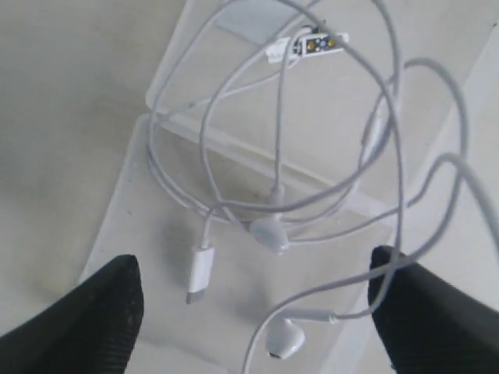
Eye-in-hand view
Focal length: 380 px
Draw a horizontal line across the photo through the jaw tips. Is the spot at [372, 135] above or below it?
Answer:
above
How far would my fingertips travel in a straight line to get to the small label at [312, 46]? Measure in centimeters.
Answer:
8.7
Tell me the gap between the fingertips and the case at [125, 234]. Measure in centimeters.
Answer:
6.3
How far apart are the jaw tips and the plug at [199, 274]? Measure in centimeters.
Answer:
4.6
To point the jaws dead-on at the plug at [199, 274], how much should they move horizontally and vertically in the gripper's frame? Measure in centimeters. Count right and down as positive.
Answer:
[-2.1, 2.2]
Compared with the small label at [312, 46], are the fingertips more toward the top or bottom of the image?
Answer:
bottom
